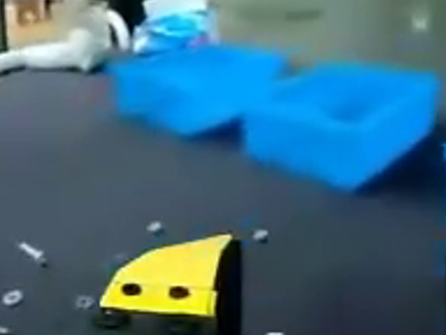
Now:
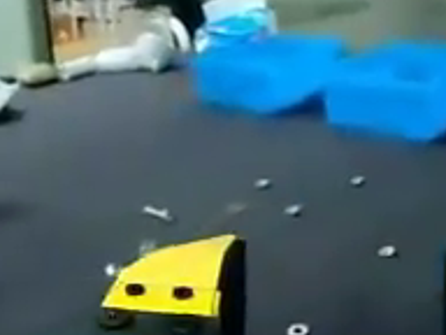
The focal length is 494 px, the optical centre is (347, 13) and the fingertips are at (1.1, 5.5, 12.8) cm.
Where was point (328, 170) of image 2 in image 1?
[242, 210]
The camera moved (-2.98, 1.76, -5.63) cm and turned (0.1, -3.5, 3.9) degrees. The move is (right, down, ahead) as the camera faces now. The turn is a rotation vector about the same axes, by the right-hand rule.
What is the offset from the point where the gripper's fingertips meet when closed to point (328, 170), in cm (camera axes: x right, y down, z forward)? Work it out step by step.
Same point in image 1: (242, 210)
Lens distortion: too large to triangulate
Depth ~ 35.9 cm
Right of the camera ~ -1.4 cm
Down from the camera ~ 11.9 cm
From the fingertips = (right, down, depth) - fingertips = (-1.4, 11.9, 35.9) - (1.1, 5.5, 12.8) = (-2.5, 6.4, 23.1) cm
Is that point where the fingertips would close? no
